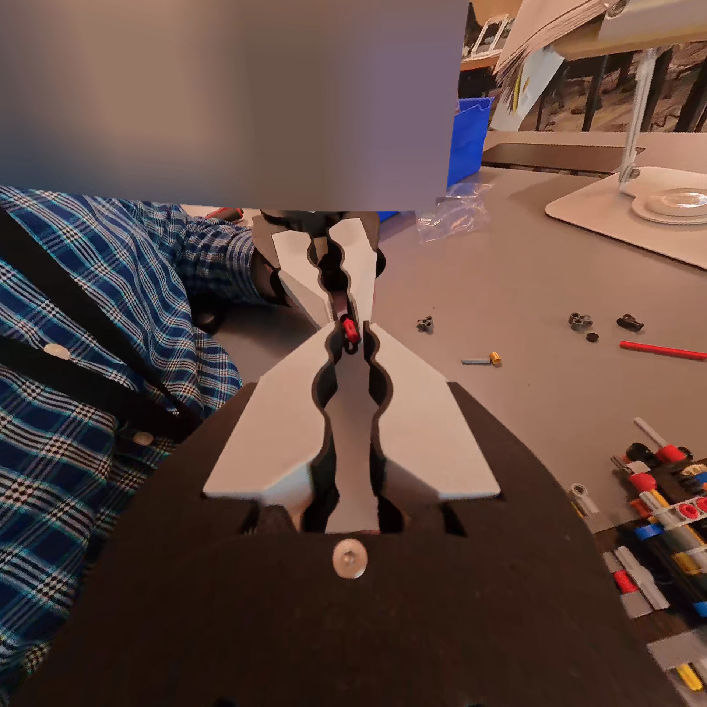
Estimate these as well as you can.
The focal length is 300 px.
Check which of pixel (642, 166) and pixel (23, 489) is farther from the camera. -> pixel (642, 166)
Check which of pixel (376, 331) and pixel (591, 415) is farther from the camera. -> pixel (591, 415)
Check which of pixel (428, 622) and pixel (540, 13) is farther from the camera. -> pixel (540, 13)
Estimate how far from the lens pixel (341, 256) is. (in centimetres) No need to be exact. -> 20
